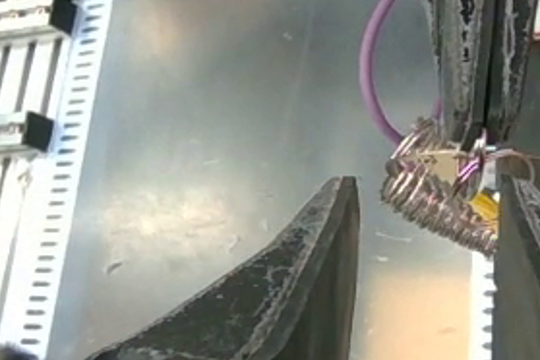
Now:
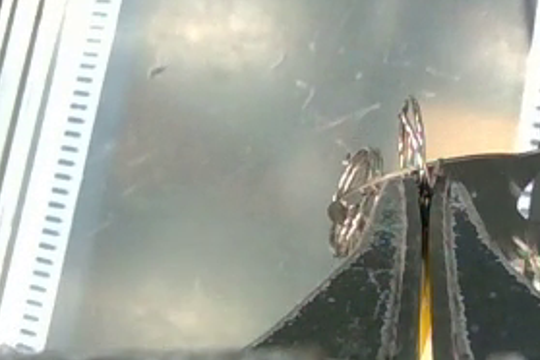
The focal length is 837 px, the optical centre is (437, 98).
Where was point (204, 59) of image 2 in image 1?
[159, 249]
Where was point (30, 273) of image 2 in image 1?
out of view
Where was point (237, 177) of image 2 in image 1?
out of view
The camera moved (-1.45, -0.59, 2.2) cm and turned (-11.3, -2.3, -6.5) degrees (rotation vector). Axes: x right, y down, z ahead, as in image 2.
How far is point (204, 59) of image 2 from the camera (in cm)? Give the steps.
In image 1: (159, 249)
Lens distortion: small
Without the rotation = (159, 249) rotated by (11.3, 2.3, 6.5) degrees = (193, 52)
Disparity in x = 193 − 204 = -11 px
Pixels from centre = 193 − 437 = -244 px
Depth = (focal length × move right − pixels from centre × move ahead) / disparity = (837 × (-1.45) − (-244) × 2.2) / (-11) = (-1213.65 − (-536.8)) / (-11) = -676.85 / (-11) = 61.5 cm
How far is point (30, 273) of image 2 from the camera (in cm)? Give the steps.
In image 1: out of view, so can't triangulate
Depth by eye ≈ 64.0 cm
